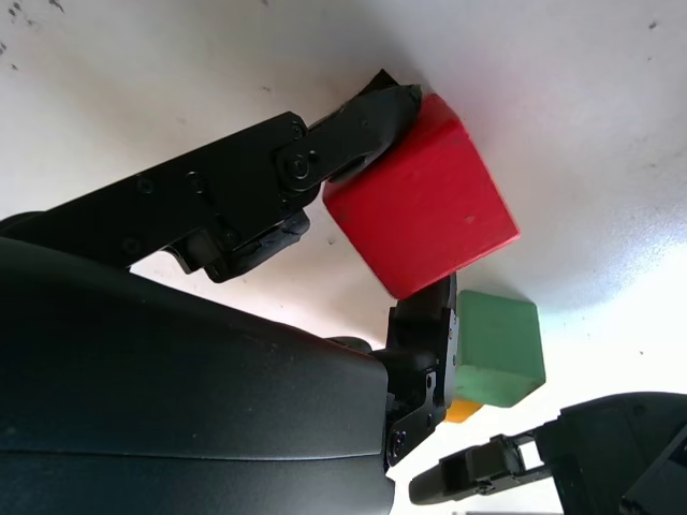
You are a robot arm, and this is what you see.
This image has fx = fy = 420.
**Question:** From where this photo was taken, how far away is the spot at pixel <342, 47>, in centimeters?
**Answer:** Depth: 14.8 centimeters.

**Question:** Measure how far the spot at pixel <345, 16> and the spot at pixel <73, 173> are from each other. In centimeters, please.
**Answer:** It's about 16.0 centimeters.

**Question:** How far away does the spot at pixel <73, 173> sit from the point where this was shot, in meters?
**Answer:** I'd say 0.211 meters.

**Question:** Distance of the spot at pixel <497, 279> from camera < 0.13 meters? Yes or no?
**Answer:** no

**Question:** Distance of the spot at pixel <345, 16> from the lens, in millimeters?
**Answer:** I'd estimate 140 millimeters.

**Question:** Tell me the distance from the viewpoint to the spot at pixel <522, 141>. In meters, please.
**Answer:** 0.168 meters.

